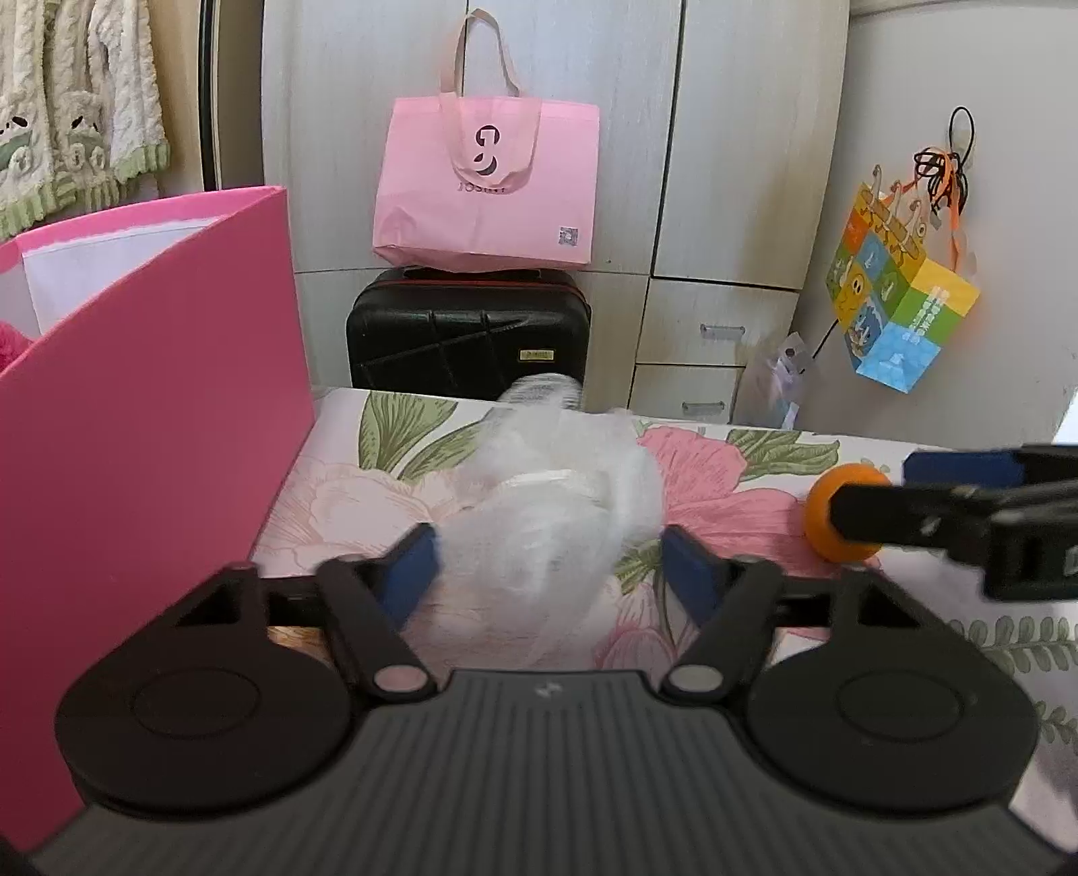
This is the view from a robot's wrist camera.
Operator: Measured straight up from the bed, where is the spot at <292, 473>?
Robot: around 0.0 cm
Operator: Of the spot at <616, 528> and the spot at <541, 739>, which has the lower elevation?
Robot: the spot at <616, 528>
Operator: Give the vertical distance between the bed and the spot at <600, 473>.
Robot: around 5.2 cm
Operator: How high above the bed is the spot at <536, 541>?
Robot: around 4.4 cm
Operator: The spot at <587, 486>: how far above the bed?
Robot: around 5.0 cm
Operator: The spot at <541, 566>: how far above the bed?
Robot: around 3.9 cm
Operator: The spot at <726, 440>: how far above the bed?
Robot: around 0.0 cm
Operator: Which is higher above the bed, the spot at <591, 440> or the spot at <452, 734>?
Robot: the spot at <452, 734>
